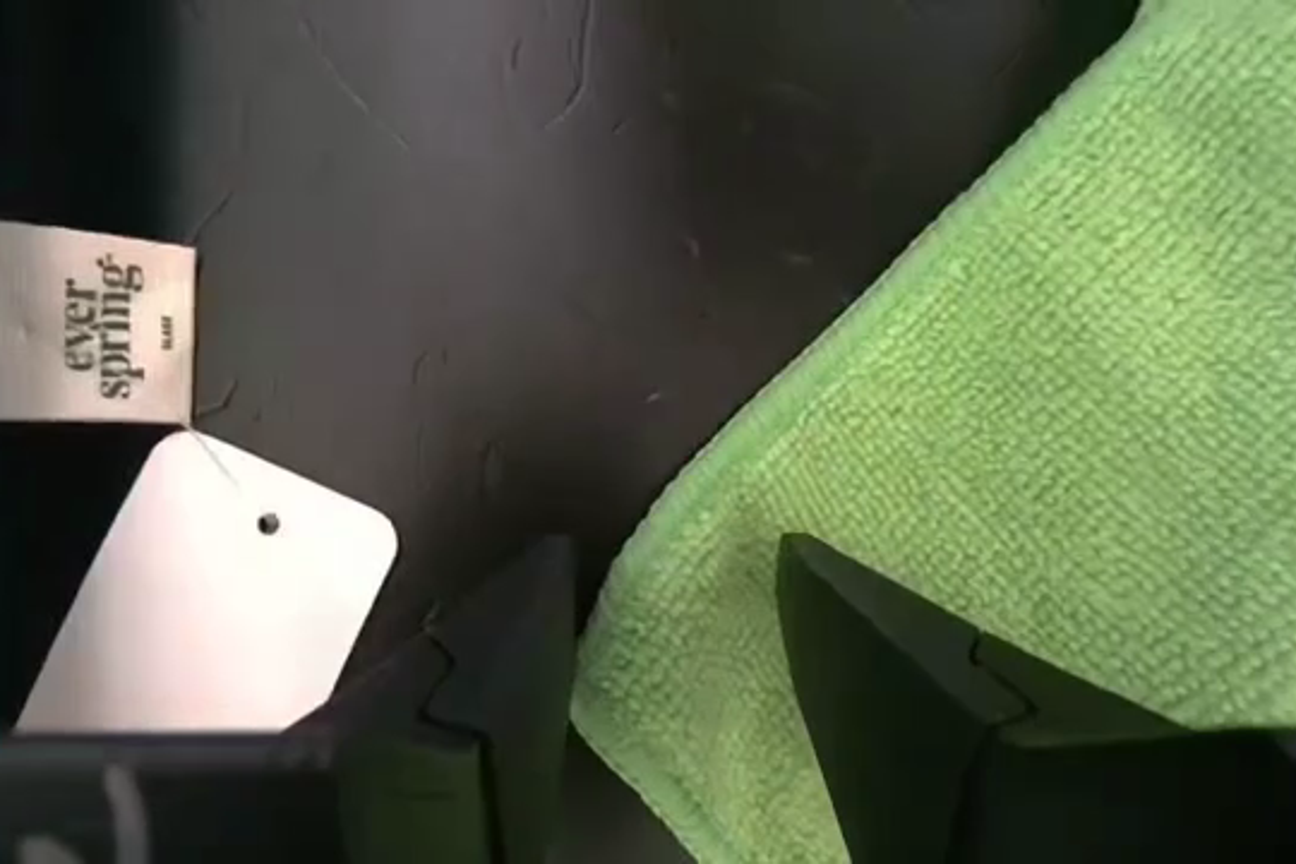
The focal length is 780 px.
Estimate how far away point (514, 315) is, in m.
0.113
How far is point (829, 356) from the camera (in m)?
0.116
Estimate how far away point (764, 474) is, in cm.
11.3
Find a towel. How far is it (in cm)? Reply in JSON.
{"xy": [1064, 433], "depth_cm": 11.4}
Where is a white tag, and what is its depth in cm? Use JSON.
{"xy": [66, 298], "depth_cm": 9.8}
